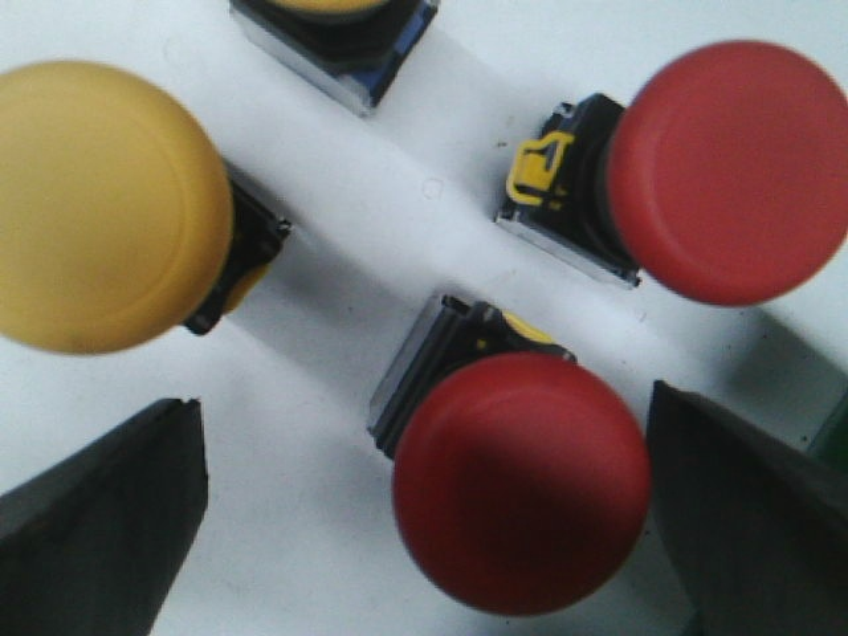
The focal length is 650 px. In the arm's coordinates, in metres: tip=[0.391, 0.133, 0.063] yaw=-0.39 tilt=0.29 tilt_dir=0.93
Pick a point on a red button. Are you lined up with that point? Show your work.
Red button: pixel (522, 471)
Spot straight below the gripper: (422, 476)
Error right in the picture ~ 0.012 m
Error up in the picture ~ 0.010 m
Picture right, in the arm's axes = (cos(yaw), sin(yaw)) = (cos(-0.39), sin(-0.39)) = (0.925, -0.380)
Picture up, in the arm's axes = (-sin(yaw), cos(yaw)) = (0.380, 0.925)
Move = error right * picture right + error up * picture up = 0.012 * (0.925, -0.380) + 0.010 * (0.380, 0.925) = (0.015, 0.005) m
New position = tip + move = (0.391, 0.133) + (0.015, 0.005) = (0.406, 0.138) m
Distance to move = sqrt(0.015**2 + 0.005**2) = 0.016 m
Lined up (within 0.02 m)? 0.016 < 0.02, so yes
